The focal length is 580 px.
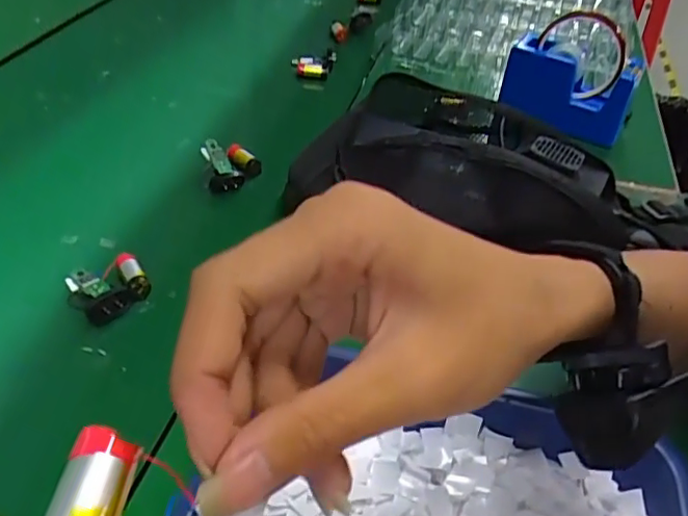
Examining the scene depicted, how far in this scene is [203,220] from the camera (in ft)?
1.83

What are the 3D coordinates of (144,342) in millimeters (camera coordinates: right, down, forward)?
(-139, 59, 407)

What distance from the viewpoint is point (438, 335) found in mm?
159

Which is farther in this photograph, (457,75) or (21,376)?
(457,75)

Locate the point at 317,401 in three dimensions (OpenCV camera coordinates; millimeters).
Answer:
(-7, 37, 152)

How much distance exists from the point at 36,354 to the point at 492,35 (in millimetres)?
707

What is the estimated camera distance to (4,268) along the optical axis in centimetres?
44.6

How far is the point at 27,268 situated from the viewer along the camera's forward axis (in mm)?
443

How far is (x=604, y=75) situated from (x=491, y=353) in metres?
0.66

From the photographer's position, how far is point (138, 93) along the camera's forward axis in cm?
66.3

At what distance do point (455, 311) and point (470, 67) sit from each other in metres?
0.64

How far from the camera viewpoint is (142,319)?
0.42 metres

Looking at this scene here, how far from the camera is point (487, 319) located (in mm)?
167

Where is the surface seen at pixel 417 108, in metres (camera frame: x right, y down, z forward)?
(0.070, -0.142, 0.555)

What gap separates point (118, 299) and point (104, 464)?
0.29 m

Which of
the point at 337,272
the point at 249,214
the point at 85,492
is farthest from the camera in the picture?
the point at 249,214

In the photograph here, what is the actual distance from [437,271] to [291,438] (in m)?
0.06

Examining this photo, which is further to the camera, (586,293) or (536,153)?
(536,153)

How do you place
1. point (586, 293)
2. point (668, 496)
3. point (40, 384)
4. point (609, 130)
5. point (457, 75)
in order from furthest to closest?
point (457, 75) → point (609, 130) → point (40, 384) → point (668, 496) → point (586, 293)

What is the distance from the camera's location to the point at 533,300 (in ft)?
0.60

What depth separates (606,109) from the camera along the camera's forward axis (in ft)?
2.02

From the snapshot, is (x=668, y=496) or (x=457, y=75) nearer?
(x=668, y=496)

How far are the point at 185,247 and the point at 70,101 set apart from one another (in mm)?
240
